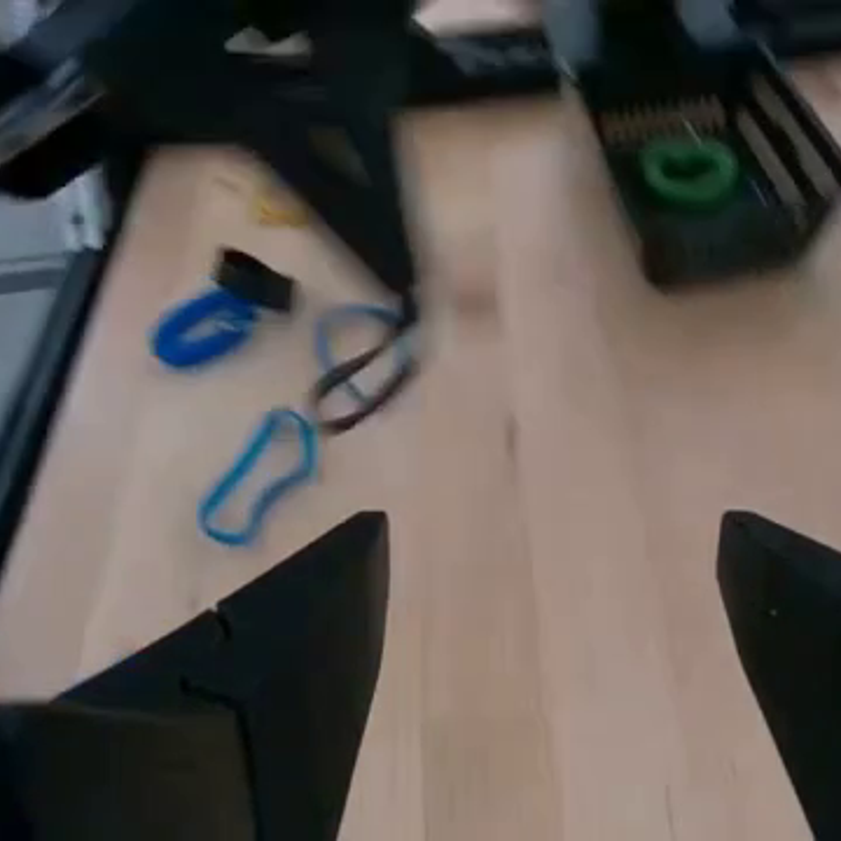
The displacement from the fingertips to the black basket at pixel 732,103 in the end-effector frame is 136 millimeters to the right, 72 millimeters up and 408 millimeters forward.
